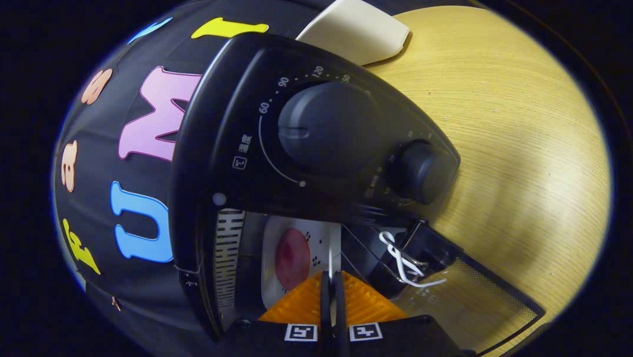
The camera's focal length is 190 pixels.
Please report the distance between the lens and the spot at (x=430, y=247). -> ~0.113 m
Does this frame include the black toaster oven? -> Yes
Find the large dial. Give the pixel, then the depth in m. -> (x=326, y=126), 0.061 m
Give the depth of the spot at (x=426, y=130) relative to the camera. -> ~0.094 m
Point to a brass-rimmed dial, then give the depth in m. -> Not visible
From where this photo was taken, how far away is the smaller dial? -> ~0.081 m
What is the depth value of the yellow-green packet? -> No yellow-green packet in view
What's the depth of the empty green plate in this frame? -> Not found
